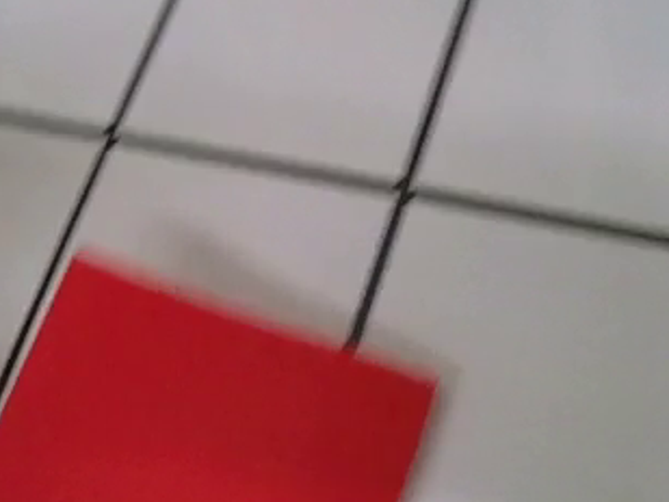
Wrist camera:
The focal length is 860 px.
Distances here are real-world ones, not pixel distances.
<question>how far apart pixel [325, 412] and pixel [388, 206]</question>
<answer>6.0 cm</answer>
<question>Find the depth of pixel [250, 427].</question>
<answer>21.6 cm</answer>
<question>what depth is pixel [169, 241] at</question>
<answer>25.1 cm</answer>
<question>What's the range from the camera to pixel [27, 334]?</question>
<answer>25.2 cm</answer>
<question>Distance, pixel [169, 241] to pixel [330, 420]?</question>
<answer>7.6 cm</answer>
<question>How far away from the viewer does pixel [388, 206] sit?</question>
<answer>23.7 cm</answer>
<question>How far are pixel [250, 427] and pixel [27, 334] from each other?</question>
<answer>8.2 cm</answer>
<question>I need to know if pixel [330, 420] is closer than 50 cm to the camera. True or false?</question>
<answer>true</answer>
